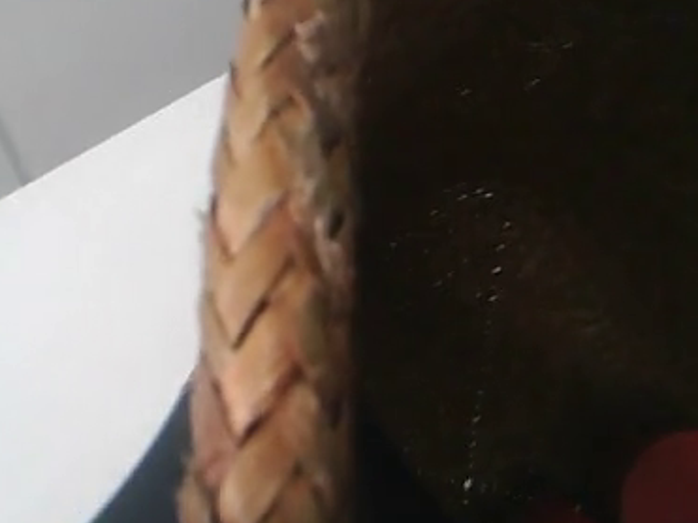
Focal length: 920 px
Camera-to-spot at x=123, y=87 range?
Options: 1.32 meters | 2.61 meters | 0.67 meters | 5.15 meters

0.67 meters

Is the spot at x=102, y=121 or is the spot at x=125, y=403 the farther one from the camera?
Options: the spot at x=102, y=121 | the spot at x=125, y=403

the spot at x=102, y=121

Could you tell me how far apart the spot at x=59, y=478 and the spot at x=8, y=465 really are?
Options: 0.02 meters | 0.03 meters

0.03 meters

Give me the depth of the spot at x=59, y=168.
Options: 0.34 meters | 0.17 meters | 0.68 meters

0.68 meters

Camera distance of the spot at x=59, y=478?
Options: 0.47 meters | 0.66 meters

0.47 meters

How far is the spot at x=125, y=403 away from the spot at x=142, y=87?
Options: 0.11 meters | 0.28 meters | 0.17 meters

0.28 meters

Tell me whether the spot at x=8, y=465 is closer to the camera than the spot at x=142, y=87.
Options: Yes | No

Yes

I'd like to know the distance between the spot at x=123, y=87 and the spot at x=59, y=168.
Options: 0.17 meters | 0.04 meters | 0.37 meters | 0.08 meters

0.08 meters

